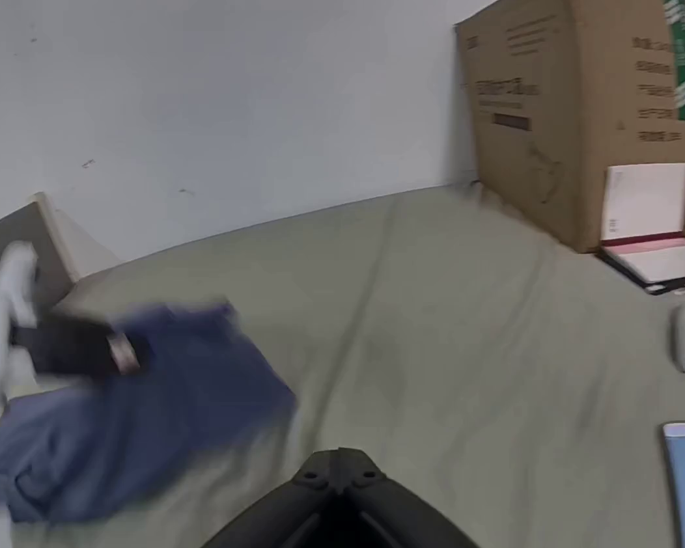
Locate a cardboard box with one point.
603,101

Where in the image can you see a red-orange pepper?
not in the image

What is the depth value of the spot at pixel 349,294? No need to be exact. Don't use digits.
six hundred twenty millimetres

